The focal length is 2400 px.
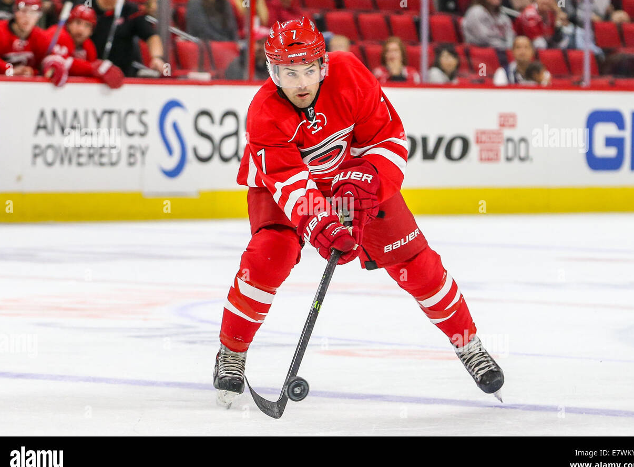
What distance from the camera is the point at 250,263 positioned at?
638 cm

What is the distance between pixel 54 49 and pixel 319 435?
11173 mm

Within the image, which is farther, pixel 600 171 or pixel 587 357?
pixel 600 171

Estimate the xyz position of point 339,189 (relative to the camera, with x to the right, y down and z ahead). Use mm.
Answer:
(59, -115, 6320)

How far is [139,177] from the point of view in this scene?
17.3 meters

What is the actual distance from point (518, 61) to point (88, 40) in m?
4.30

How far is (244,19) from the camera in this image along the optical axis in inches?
679

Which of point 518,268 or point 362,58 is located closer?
point 518,268

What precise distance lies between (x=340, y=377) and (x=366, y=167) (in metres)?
0.91

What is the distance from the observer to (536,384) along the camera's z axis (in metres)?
6.91

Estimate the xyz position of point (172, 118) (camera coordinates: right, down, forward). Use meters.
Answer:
(-1.05, -0.84, 17.46)

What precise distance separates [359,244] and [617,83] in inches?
550

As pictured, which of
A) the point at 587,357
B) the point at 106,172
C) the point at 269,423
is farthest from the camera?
the point at 106,172

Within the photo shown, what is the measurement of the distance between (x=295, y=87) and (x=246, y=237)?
8891 mm

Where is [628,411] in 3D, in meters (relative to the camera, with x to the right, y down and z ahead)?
(0.79, 0.45, 6.08)

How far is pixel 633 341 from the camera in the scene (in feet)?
27.1

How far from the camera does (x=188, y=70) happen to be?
17.5 m

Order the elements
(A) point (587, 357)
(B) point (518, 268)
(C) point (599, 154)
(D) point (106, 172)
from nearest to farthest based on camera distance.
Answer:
1. (A) point (587, 357)
2. (B) point (518, 268)
3. (D) point (106, 172)
4. (C) point (599, 154)

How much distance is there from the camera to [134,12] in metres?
16.8

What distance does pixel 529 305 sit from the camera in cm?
996

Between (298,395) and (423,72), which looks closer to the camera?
(298,395)

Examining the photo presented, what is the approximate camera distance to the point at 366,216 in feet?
20.7
